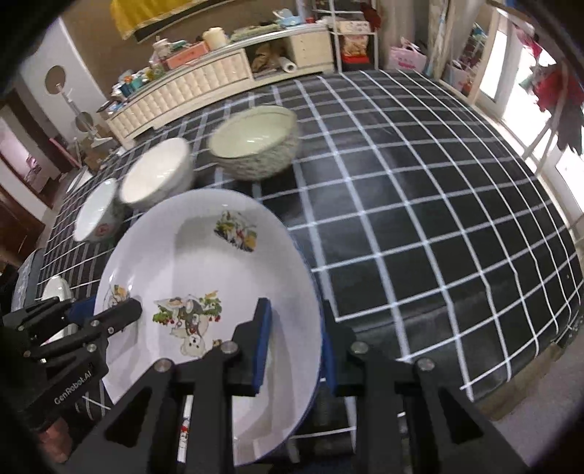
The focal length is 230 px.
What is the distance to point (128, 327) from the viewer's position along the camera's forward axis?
0.132m

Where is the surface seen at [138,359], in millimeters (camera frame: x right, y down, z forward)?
(-117, 85, 123)

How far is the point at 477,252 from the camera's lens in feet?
0.543

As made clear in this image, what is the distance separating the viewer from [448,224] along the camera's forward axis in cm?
18.5

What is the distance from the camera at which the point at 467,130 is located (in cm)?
24.1

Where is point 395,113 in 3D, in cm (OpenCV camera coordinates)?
(16.0, -21.0, 27.7)

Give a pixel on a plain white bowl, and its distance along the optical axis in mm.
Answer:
[155, 175], 265 mm

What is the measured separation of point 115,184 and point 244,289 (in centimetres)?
28.6

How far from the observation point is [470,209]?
186mm

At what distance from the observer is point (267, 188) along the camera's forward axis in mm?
244

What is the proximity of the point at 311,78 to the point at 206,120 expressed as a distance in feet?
0.766

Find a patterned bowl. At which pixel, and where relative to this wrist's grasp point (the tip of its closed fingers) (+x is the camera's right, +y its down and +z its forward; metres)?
[256,140], offset (-0.048, -0.173, 0.132)

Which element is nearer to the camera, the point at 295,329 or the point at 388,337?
the point at 295,329

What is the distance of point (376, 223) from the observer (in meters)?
0.201

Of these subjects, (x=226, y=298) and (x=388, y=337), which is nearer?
(x=226, y=298)

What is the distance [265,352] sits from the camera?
0.086 metres

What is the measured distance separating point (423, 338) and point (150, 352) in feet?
0.699

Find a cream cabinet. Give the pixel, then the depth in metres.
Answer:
(204,80), 1.094 metres

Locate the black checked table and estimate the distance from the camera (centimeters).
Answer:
(420, 219), 19.4 centimeters

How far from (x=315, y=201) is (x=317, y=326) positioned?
0.154 meters

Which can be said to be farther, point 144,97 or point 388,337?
point 144,97
